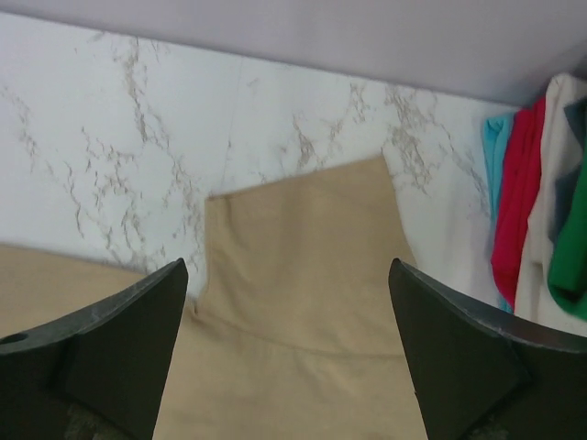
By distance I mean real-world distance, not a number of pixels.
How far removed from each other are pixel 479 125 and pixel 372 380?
0.27 meters

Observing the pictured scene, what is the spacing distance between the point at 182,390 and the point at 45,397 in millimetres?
257

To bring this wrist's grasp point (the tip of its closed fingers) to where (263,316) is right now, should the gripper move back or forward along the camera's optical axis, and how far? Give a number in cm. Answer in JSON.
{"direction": "forward", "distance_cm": 16.1}

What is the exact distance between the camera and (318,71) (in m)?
0.35

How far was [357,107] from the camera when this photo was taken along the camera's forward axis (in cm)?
35.1

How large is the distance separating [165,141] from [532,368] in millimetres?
320

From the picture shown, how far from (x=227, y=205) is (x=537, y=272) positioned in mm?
258

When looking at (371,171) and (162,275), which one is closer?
(162,275)

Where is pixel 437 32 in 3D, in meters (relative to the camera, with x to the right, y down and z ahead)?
(0.118, -0.152, 0.287)

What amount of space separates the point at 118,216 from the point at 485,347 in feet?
0.99

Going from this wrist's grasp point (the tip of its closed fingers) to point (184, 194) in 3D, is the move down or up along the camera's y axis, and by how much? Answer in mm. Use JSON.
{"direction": "up", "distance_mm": 44}

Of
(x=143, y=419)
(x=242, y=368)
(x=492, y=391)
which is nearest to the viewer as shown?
(x=492, y=391)

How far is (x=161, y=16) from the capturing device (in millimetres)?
312

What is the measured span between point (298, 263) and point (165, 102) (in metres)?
0.19

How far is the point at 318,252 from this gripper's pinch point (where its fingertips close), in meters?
0.18

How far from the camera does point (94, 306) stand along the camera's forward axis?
98 millimetres

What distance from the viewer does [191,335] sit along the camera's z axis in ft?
0.99

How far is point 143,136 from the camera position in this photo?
0.32m

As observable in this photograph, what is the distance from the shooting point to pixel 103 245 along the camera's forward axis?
30.3cm

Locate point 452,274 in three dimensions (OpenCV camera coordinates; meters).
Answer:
(0.152, 0.051, 0.337)

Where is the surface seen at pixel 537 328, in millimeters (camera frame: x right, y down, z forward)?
(56, 24, 80)

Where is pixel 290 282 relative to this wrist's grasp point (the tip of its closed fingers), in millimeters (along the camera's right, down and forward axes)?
(1, 34, 169)

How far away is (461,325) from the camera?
88 mm

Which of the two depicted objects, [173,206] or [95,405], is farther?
[173,206]

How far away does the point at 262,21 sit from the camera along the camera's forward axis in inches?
11.87

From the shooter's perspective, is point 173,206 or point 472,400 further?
point 173,206

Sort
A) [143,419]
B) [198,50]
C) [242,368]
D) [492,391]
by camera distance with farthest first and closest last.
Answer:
1. [198,50]
2. [242,368]
3. [143,419]
4. [492,391]
